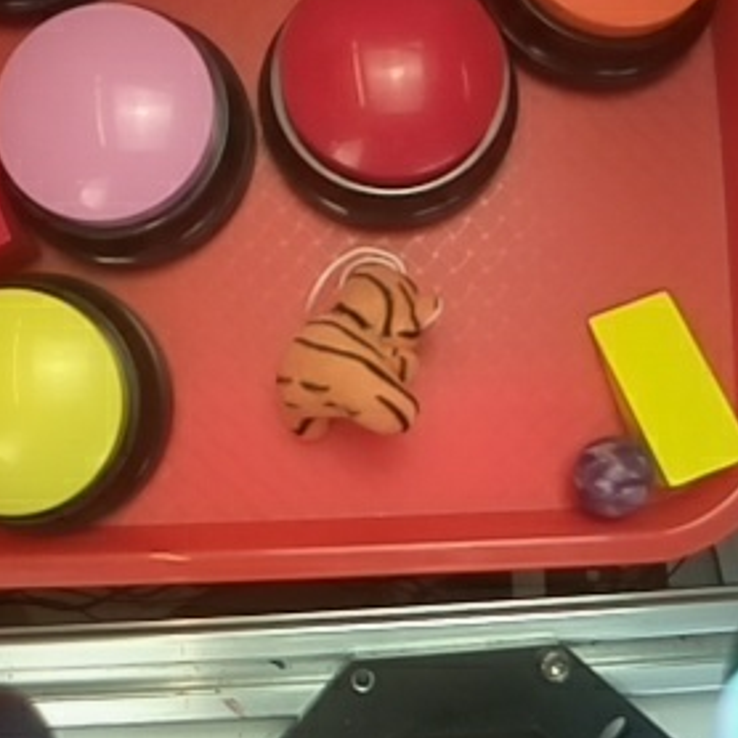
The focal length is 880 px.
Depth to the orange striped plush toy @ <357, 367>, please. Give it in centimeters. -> approximately 25.7 cm
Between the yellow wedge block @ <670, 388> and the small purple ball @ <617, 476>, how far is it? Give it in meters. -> approximately 0.036 m
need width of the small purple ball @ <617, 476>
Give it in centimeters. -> approximately 2.6 cm
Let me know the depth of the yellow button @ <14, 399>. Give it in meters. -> approximately 0.257 m
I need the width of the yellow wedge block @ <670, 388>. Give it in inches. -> approximately 1.3 in
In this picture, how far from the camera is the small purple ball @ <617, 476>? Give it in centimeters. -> approximately 28.0 cm
